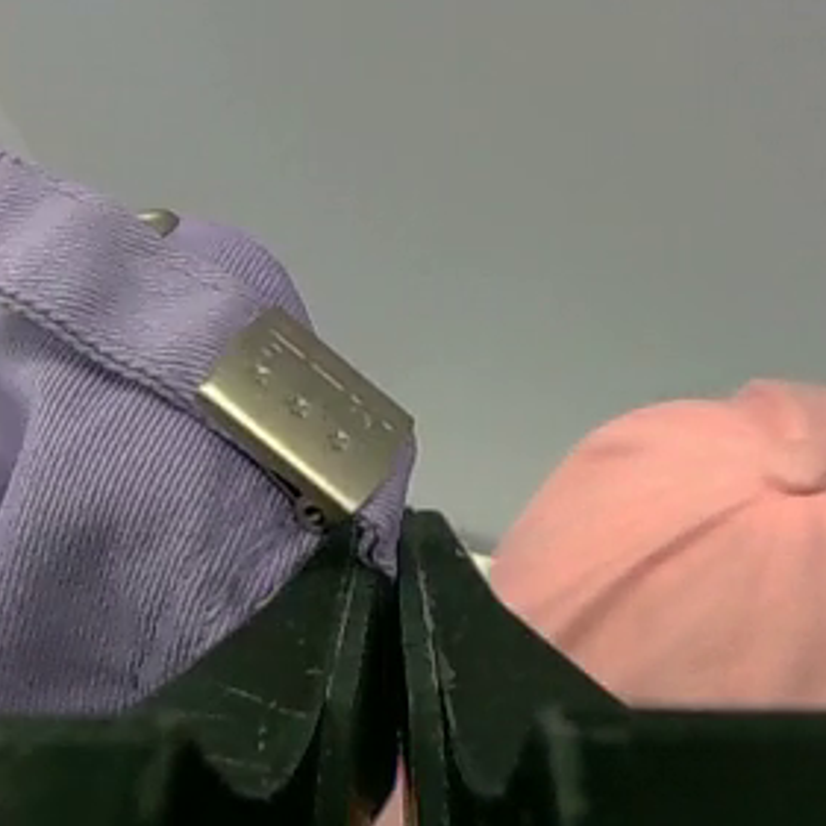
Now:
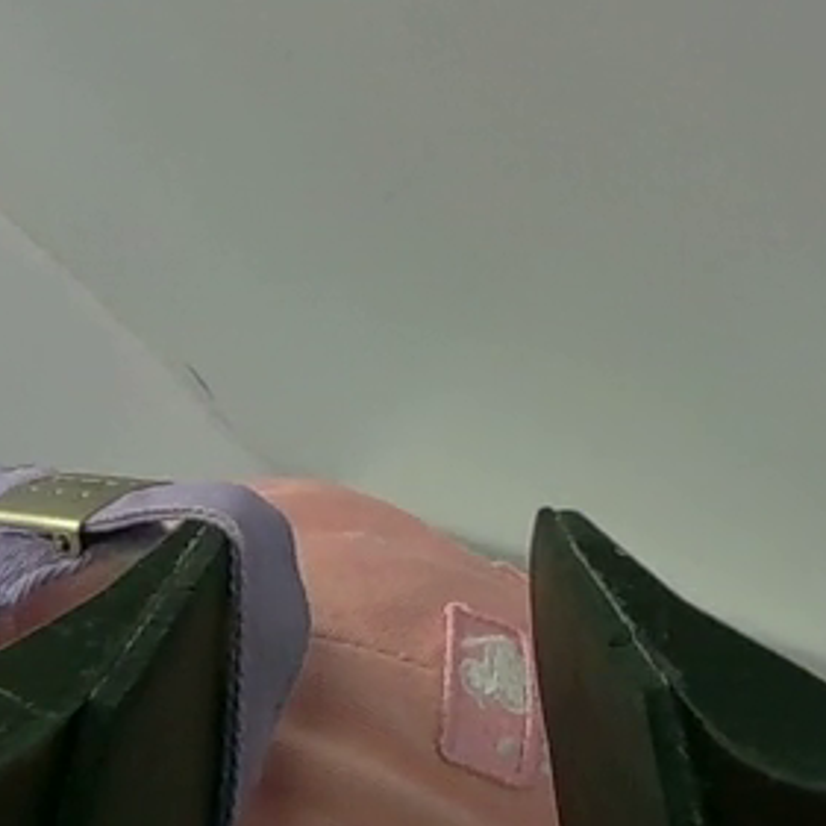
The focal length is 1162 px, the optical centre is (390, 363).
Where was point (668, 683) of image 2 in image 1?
on the gripper
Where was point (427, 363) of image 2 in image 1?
[519, 349]
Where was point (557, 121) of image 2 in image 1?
[814, 146]
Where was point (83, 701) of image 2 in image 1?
on the gripper
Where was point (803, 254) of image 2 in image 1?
out of view
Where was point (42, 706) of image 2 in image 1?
on the gripper
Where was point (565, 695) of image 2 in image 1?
on the gripper
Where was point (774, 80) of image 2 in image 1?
out of view
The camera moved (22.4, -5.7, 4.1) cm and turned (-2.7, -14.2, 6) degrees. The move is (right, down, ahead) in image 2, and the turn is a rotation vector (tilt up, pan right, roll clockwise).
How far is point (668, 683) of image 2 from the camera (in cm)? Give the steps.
Same point in image 1: it moves with the camera, so can't triangulate
Depth by eye ≈ 8.5 cm
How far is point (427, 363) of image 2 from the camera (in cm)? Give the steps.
Same point in image 1: (519, 349)
Lens distortion: small
Without the rotation = (519, 349) rotated by (2.7, 14.2, -6) degrees = (820, 261)
Shift in x = 820 - 427 = 393 px
Pixels from centre = 820 - 390 = 430 px
Depth = (focal length * move right - pixels from centre * move ahead) / shift = (1162 * 22.4 - 430 * 4.1) / 393 = (26028.8 - 1763) / 393 = 24265.8 / 393 = 61.7 cm
